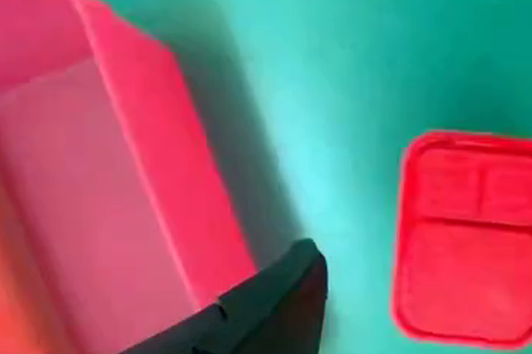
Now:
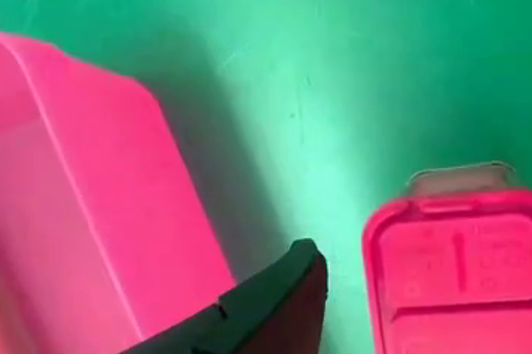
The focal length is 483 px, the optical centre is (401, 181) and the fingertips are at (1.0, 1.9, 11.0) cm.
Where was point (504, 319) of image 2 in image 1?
[505, 238]
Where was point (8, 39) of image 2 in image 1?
out of view
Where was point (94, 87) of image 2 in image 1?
[132, 42]
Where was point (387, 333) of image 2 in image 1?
[408, 237]
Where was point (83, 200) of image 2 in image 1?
[134, 145]
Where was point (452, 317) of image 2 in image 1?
[464, 230]
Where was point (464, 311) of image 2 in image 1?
[475, 227]
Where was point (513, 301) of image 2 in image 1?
[515, 225]
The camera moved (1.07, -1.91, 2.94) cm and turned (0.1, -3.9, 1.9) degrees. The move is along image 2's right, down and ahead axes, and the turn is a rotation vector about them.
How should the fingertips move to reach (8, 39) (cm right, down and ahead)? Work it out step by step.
In image 1: out of view, so can't triangulate
Depth by eye ~ 14.1 cm
Right of the camera = (x - centre x) * depth / focal length = (8 - 401) * 14.1 / 483 = -11.5 cm
Down from the camera = (y - centre y) * depth / focal length = (39 - 181) * 14.1 / 483 = -4.1 cm
Offset = (right, down, depth) - fingertips = (-11.5, -4.1, 14.1) - (1.0, 1.9, 11.0) = (-12.5, -6.0, 3.1) cm
Between the fingers? no
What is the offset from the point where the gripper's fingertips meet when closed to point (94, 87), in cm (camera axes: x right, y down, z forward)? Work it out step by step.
In image 1: (132, 42)
Lens distortion: small
With the camera's turn undone = (132, 42) rotated by (-0.1, 3.9, -1.9) degrees = (169, 56)
Parallax in x = 169 - 94 = 75 px
Pixels from centre = 169 - 401 = -232 px
Depth = (focal length * move right - pixels from centre * move ahead) / parallax = (483 * 1.07 - (-232) * 2.94) / 75 = (516.81 - (-682.08)) / 75 = 1198.89 / 75 = 16.0 cm
Right of the camera ~ -10.3 cm
Down from the camera ~ -3.2 cm
Offset = (right, down, depth) - fingertips = (-10.3, -3.2, 16.0) - (1.0, 1.9, 11.0) = (-11.3, -5.1, 5.0) cm
Between the fingers? no
